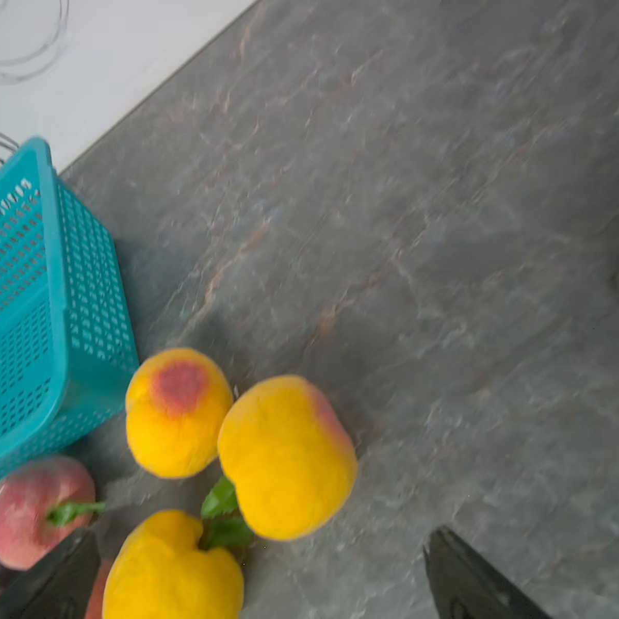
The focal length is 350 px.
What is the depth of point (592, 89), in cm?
21.3
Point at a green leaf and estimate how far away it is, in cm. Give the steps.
Location: (65, 512)
Edge pixels: (46, 521), (95, 503)
Apparent size = √((95 − 46)² + (521 − 503)²) = 52 px
True size ≈ 3.8 cm
Distance = focal length × true size ÷ apparent size = 350 × 3.8 ÷ 52 = 25.6 cm
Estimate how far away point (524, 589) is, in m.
0.166
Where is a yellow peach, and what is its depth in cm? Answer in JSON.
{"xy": [179, 394], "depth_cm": 21.3}
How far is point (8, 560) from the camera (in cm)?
25.1
